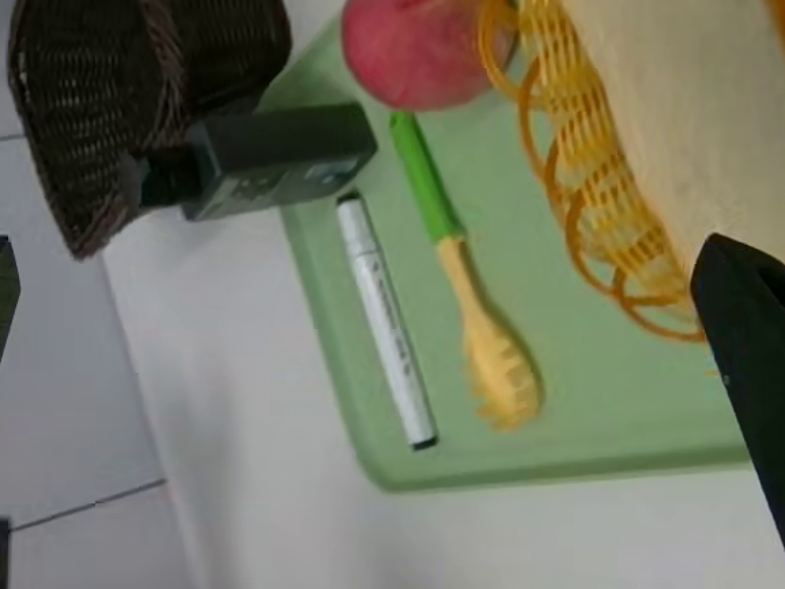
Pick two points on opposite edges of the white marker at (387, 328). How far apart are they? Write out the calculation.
Real size ≈ 14.9 cm
Opposite edges: (346, 196), (424, 447)
Size in the image = √((424 − 346)² + (447 − 196)²) = 263 px
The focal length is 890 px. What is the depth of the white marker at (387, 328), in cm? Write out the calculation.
Depth = focal length × real size / size in the image = 890 × 14.9 / 263 = 50.4 cm
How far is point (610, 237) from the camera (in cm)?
30.9
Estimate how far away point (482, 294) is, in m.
0.44
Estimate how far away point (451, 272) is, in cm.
44.1
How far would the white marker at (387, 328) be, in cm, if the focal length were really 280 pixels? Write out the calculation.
Depth = focal length × real size / size in the image = 280 × 14.9 / 263 = 15.9 cm
